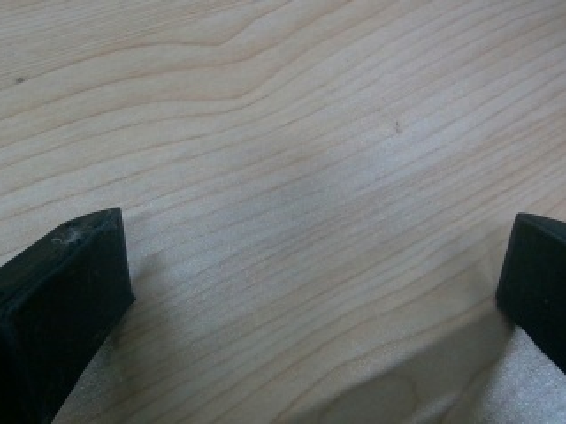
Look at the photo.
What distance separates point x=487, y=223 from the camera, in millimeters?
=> Somewhere near 107 millimeters.
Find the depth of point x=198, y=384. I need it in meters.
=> 0.088 meters.
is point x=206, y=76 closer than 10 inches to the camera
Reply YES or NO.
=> YES.
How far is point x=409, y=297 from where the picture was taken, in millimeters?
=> It's about 98 millimeters away.
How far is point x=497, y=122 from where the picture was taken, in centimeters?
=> About 12.1 centimeters from the camera.
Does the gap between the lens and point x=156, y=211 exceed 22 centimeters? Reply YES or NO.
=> NO.
